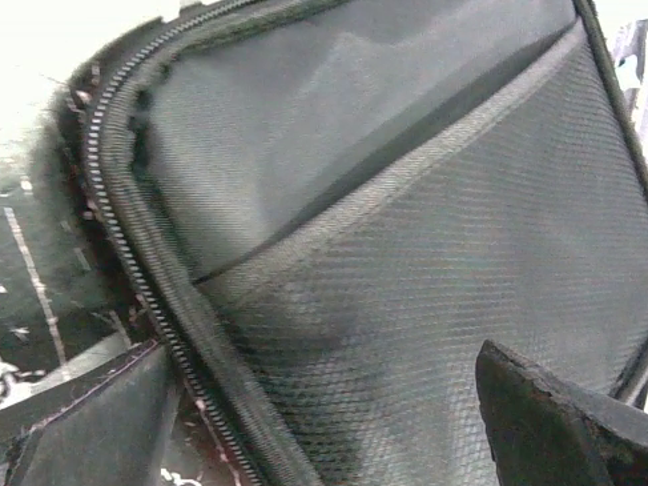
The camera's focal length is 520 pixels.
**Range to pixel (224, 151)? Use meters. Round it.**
About 0.14 meters

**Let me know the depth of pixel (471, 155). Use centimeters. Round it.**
About 19 centimeters

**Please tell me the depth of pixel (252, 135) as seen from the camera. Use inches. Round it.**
About 6 inches

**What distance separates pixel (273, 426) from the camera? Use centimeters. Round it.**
About 14 centimeters

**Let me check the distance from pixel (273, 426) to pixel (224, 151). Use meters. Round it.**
About 0.08 meters

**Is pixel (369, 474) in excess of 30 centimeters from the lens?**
No

